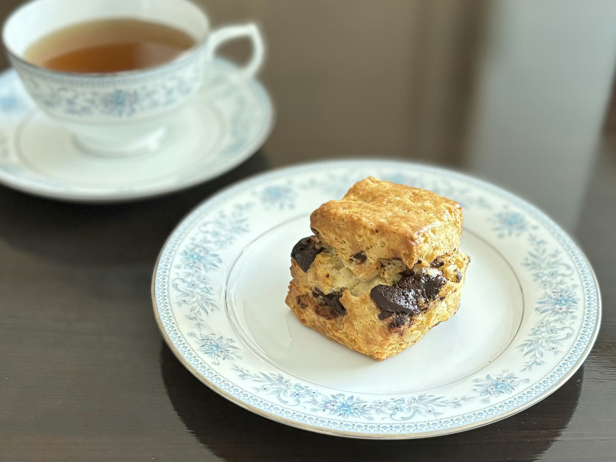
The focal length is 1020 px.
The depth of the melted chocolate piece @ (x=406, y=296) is 36.1 centimeters.
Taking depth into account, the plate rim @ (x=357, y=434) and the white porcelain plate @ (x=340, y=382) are 3.3 centimeters apart.
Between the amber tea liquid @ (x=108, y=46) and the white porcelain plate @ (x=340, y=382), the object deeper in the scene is the amber tea liquid.
